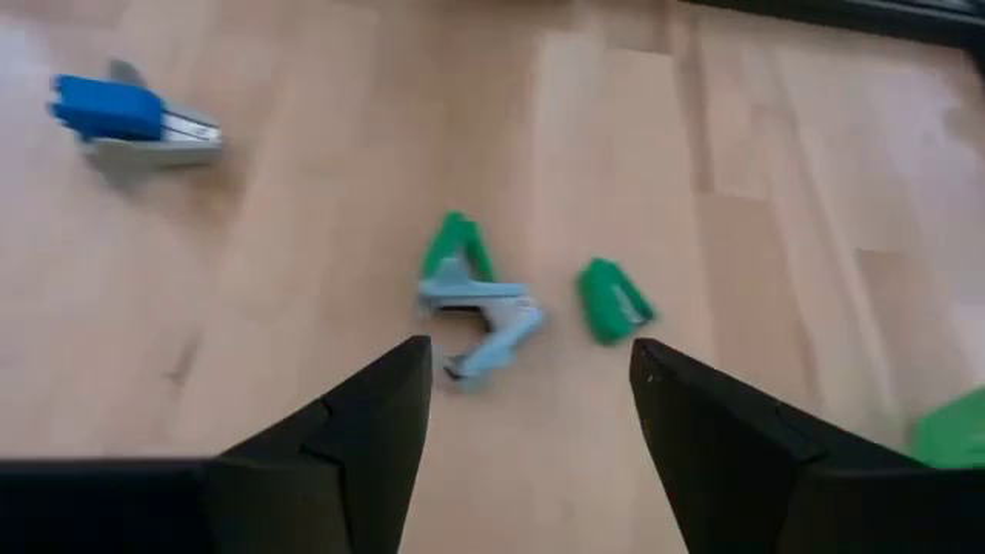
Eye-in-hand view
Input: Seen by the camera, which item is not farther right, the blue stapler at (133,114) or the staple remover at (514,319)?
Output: the blue stapler
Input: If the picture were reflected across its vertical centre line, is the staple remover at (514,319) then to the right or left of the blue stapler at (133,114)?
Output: left
